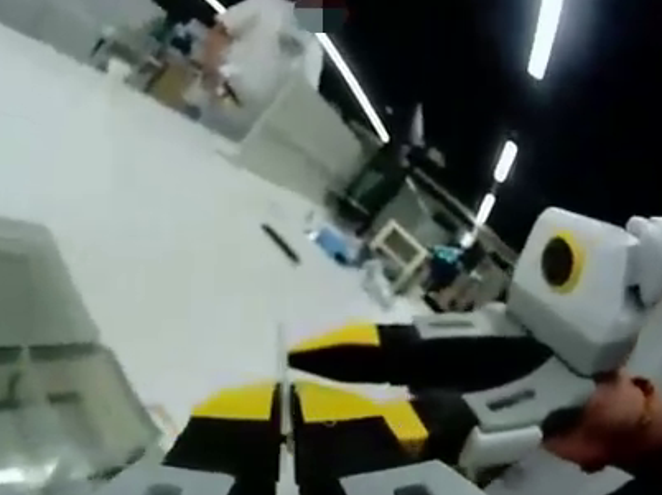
Operator: So how far away from us is the point at (x=312, y=4) in this picture?
Robot: The point at (x=312, y=4) sits about 119.6 cm away.
Operator: Taking depth into account, what's the distance between the point at (x=111, y=390) and the point at (x=312, y=4)?
Robot: Around 150.8 cm.
Operator: What depth would a depth sensor at the camera report for the point at (x=224, y=296)?
Robot: Depth: 39.2 cm.
Operator: Please report the distance between the lens and the point at (x=32, y=410).
Robot: It's about 12.2 cm away.
Operator: Depth estimate for the point at (x=60, y=234), please.
Robot: The camera is 24.4 cm from the point at (x=60, y=234).
Operator: What's the camera depth reading for the point at (x=341, y=87)?
Robot: 451.6 cm, roughly.
